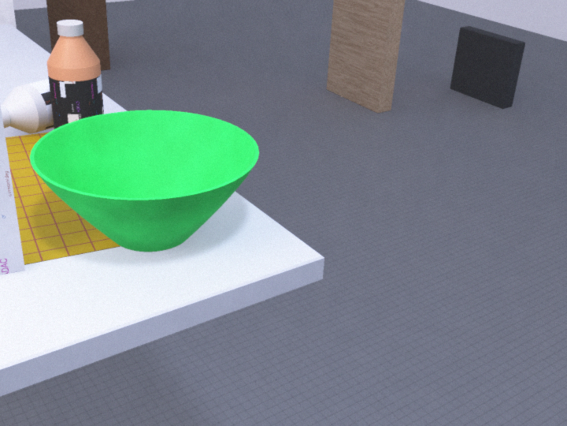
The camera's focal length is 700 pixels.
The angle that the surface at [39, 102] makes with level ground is 58 degrees.
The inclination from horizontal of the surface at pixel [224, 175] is 53 degrees.
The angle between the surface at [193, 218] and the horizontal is 53 degrees.
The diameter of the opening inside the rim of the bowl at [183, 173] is 20.9 centimeters.
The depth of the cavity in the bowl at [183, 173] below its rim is 8.7 centimeters.
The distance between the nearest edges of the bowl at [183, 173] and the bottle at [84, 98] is 11.8 centimeters.
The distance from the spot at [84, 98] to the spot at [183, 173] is 19.5 centimeters.
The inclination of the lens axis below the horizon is 28 degrees.
